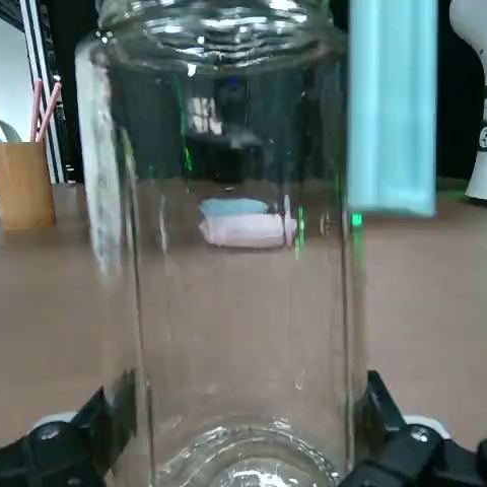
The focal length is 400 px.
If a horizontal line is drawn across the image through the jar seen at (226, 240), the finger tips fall below it.
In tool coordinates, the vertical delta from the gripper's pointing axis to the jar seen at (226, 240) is 5.9 centimetres up.
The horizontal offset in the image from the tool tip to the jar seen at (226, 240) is 0.2 centimetres left.
